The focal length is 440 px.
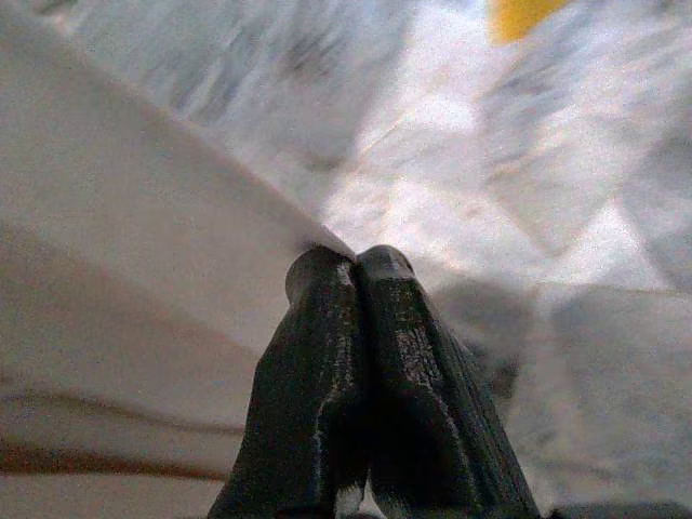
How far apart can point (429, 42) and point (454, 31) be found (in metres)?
0.058

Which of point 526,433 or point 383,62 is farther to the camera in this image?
point 383,62

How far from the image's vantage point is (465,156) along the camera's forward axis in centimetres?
81.5

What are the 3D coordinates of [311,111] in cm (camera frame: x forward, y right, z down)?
(95.4, -7.6, -31.2)

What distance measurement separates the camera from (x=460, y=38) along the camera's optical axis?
932 millimetres

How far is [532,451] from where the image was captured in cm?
59.8

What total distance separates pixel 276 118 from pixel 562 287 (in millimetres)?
676

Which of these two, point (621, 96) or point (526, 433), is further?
point (621, 96)

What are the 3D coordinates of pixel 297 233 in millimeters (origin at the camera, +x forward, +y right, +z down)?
(90, -10, -5)

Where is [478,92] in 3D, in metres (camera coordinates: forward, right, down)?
(0.867, 0.262, -0.323)

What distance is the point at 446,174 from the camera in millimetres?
810

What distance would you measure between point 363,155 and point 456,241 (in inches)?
10.46

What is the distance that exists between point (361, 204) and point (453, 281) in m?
0.230

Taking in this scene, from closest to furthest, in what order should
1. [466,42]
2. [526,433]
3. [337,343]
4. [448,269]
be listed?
[337,343] → [526,433] → [448,269] → [466,42]

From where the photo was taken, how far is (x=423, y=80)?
91.1cm

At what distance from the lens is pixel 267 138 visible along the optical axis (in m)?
0.956

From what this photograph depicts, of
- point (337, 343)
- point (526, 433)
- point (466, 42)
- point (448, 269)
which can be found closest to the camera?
point (337, 343)

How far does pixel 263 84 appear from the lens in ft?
3.396

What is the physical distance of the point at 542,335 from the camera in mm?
652

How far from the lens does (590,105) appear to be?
2.650 feet

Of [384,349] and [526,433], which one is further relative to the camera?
[526,433]

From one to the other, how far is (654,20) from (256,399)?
1.107 meters

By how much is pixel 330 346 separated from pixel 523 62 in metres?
0.973
